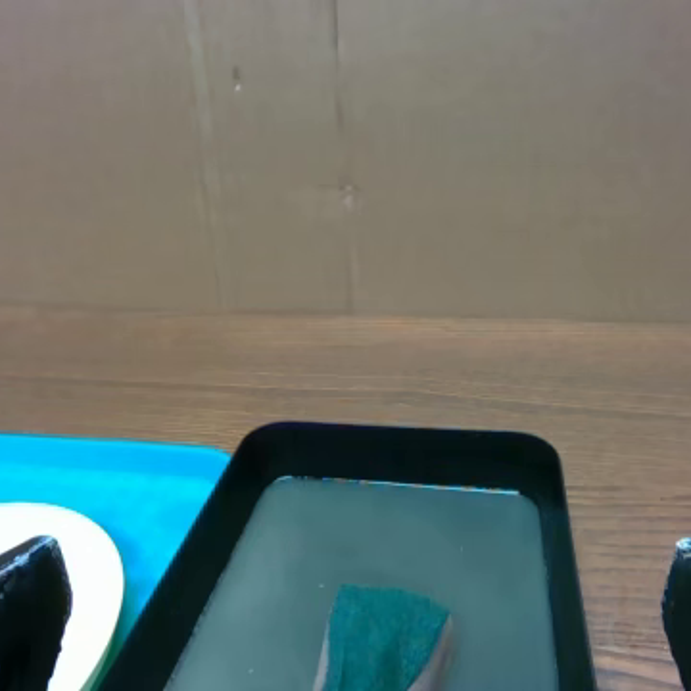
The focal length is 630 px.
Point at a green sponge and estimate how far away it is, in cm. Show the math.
Pixel: (388, 630)
Endpoints: (325, 638), (450, 638)
Size in the image = 450 - 325 = 125 px
Physical size ≈ 5.3 cm
Depth = focal length * physical size / size in the image = 630 * 5.3 / 125 = 26.7 cm
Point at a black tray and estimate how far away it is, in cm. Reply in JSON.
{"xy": [294, 450], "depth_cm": 39.3}
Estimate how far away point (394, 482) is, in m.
0.391
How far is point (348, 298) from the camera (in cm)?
64.8
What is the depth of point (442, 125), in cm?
56.1
